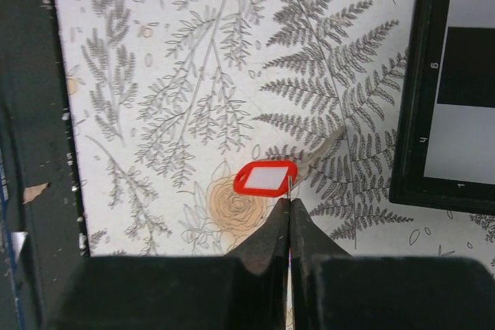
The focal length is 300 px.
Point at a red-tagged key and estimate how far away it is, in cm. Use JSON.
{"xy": [261, 180], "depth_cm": 17.6}
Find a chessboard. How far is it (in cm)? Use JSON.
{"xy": [488, 151], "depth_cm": 14.2}
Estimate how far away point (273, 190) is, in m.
0.170
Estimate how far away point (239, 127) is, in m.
0.182
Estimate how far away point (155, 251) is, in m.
0.203
